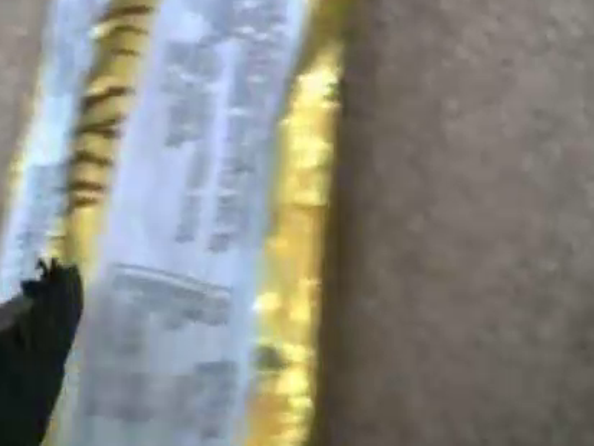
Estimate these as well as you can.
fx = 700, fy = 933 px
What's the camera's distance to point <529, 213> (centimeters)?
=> approx. 15 cm
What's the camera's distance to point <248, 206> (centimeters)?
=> approx. 14 cm
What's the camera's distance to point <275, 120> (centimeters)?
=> approx. 14 cm
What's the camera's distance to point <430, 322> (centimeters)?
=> approx. 14 cm
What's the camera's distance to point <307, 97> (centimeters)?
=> approx. 14 cm
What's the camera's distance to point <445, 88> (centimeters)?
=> approx. 16 cm
